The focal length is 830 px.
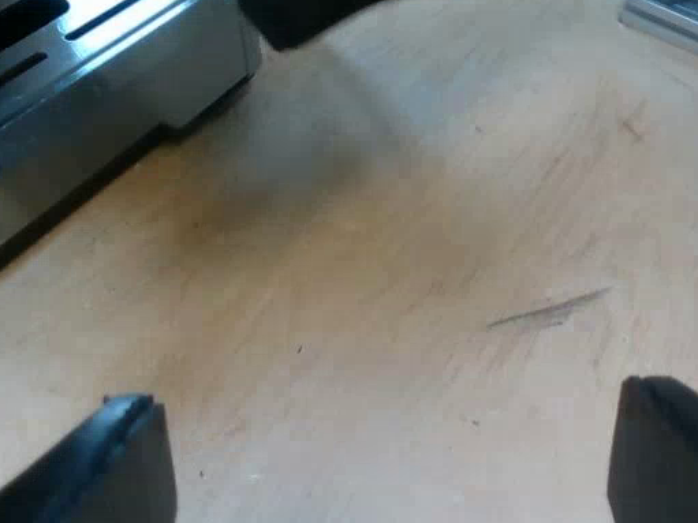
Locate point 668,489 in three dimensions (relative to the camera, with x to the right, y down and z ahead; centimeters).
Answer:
(3.9, 2.8, 10.0)

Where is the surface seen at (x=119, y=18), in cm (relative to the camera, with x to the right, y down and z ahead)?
(-9.4, -9.9, 34.3)

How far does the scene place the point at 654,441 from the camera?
103mm

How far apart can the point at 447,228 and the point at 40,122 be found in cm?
18.0

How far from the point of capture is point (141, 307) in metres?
0.32

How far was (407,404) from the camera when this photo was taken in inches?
12.26

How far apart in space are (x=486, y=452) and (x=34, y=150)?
19.4 cm

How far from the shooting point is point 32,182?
0.30 metres

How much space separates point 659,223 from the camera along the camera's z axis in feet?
1.37

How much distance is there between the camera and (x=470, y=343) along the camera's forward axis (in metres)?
0.34

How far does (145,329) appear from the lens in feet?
1.02

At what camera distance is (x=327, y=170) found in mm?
394

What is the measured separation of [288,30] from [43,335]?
0.15m

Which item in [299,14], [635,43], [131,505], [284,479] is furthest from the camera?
[635,43]

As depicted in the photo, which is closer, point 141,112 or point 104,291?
point 104,291

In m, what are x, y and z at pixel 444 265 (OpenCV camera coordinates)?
(0.042, 0.002, 0.366)

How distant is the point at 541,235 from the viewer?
392mm

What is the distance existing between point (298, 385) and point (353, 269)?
6.6cm

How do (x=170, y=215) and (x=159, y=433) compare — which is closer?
(x=159, y=433)

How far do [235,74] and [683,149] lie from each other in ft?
0.83

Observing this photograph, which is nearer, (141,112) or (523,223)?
(141,112)

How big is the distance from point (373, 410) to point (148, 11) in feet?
0.62

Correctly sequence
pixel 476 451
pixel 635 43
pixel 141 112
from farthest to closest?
pixel 635 43 → pixel 141 112 → pixel 476 451
